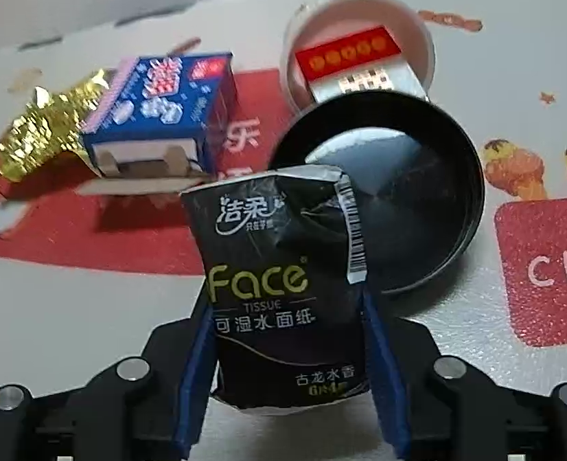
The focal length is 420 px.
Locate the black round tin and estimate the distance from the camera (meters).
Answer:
(427, 193), 0.175 meters

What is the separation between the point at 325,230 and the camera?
0.359 feet

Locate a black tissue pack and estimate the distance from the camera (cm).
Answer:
[283, 289], 10.7 cm

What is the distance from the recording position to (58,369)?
186 mm

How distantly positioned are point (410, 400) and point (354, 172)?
12.6 cm

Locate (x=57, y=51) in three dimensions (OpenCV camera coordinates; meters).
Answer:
(-0.288, -0.217, 0.442)

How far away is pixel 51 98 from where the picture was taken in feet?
1.002

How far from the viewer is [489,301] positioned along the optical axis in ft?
0.541

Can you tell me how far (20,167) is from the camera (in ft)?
0.868

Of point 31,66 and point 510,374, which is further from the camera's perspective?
point 31,66

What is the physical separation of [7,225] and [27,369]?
123 millimetres

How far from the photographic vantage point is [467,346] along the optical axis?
0.513ft

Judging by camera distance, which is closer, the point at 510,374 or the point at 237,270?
the point at 237,270

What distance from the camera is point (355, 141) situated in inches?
7.46

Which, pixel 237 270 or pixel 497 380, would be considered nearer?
pixel 237 270

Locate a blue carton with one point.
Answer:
(167, 110)

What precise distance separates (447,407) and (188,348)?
55mm

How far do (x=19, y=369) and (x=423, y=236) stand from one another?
0.707 feet

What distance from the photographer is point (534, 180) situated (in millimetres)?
195

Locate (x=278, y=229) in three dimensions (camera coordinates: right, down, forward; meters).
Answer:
(-0.001, 0.000, 0.108)
